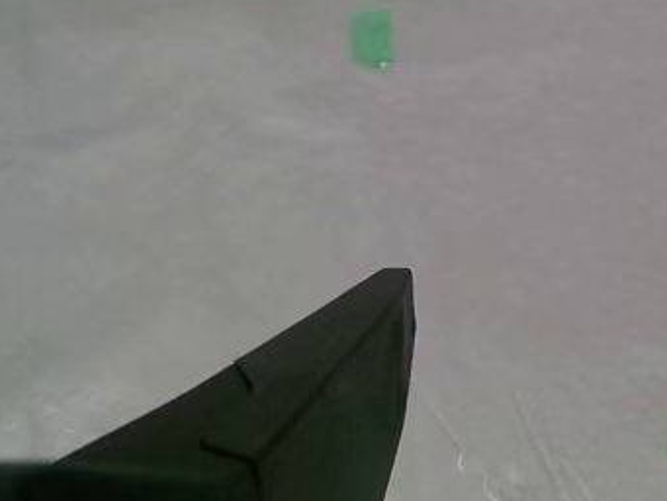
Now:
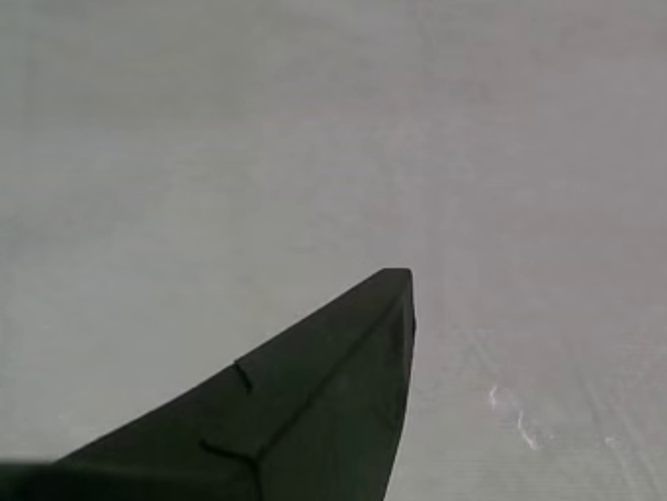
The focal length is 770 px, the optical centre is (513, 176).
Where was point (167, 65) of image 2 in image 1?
[150, 187]
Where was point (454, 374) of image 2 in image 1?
[426, 447]
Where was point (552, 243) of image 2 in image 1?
[502, 327]
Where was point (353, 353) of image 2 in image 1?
on the gripper
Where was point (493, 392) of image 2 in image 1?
[461, 460]
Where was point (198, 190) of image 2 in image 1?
[189, 299]
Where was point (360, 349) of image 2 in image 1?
on the gripper
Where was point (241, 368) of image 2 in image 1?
on the gripper
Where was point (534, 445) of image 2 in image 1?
out of view
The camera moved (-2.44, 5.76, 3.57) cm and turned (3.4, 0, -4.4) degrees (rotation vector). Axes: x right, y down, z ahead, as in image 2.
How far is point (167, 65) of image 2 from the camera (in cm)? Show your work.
Match in image 1: (150, 187)
Lens distortion: small
Corrected for the turn = (150, 187) rotated by (-3.4, 0, 4.4) degrees = (148, 205)
Disparity in y = 205 - 65 = 140 px
Pixels from centre = 205 - 176 = 29 px
Depth = (focal length × move down - pixels from centre × move ahead) / disparity = (770 × 5.76 - 29 × 3.57) / 140 = (4435.2 - 103.53) / 140 = 4331.67 / 140 = 30.9 cm
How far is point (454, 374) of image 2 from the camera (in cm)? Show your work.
Match in image 1: (426, 447)
Lens distortion: small
Corrected for the turn = (426, 447) rotated by (-3.4, 0, 4.4) degrees = (401, 492)
Disparity in y = 492 - 374 = 118 px
Pixels from centre = 492 - 176 = 316 px
Depth = (focal length × move down - pixels from centre × move ahead) / disparity = (770 × 5.76 - 316 × 3.57) / 118 = (4435.2 - 1128.12) / 118 = 3307.08 / 118 = 28.0 cm
